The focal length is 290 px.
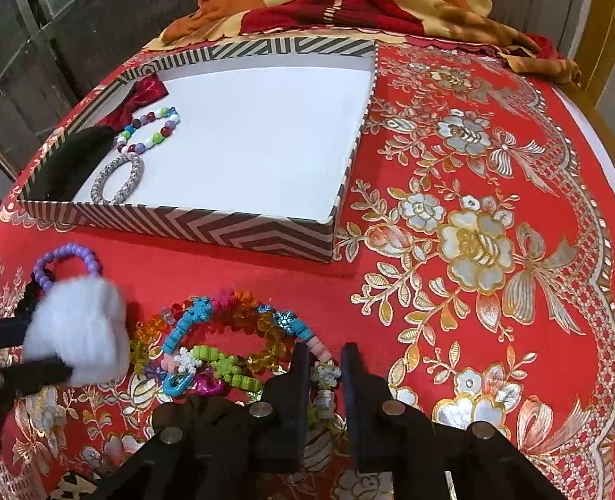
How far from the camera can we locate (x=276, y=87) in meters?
0.24

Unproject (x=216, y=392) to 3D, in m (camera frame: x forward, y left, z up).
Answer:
(0.117, 0.042, -0.064)

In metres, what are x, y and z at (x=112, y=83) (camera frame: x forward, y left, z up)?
(0.274, 0.259, 0.228)

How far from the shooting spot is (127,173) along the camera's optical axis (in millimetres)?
209

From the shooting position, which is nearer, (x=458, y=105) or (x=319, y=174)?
(x=319, y=174)

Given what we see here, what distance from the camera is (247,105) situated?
0.23m

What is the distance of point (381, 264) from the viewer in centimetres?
14.6

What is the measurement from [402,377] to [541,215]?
0.487 feet

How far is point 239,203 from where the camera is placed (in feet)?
0.57

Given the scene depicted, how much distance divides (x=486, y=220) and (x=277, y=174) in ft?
0.44

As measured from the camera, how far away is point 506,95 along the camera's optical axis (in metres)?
0.23

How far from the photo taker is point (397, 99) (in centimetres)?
22.4

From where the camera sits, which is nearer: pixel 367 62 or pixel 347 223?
pixel 347 223

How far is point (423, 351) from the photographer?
4.77 inches

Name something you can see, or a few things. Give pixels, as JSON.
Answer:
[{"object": "colourful bead bracelets", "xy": [231, 322]}]

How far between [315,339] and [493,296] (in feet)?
0.32

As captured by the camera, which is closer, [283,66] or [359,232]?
[359,232]

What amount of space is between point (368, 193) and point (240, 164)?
90 millimetres
